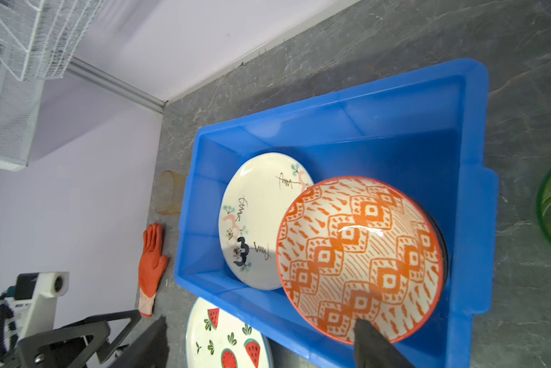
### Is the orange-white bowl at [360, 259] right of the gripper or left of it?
Right.

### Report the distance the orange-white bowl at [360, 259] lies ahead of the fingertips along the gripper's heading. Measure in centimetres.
11 centimetres.

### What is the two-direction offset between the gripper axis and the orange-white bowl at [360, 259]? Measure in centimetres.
Right 9 centimetres / down 5 centimetres.

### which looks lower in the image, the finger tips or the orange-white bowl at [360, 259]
The finger tips.

